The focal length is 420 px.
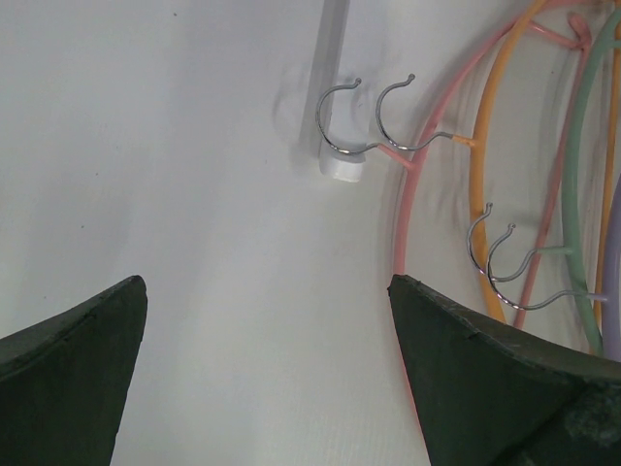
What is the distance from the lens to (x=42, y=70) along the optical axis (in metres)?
0.29

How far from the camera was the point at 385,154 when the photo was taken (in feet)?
1.05

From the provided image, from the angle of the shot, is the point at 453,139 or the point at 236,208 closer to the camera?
the point at 236,208

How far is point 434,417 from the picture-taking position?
114 millimetres

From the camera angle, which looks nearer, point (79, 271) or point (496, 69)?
point (79, 271)

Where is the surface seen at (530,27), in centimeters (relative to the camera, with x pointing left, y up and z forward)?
(-18.0, 16.9, 36.0)

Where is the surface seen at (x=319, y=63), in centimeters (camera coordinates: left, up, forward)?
(-0.7, 13.1, 32.5)

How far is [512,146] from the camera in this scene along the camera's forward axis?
13.42 inches

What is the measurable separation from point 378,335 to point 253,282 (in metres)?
0.10

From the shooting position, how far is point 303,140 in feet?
1.02

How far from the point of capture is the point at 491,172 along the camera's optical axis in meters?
0.33

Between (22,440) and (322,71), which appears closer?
(22,440)

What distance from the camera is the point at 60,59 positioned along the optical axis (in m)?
0.29

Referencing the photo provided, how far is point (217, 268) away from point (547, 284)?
245 millimetres

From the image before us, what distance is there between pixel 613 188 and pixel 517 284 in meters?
0.12

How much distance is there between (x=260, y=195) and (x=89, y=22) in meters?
0.18

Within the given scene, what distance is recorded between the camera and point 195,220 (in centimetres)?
28.9
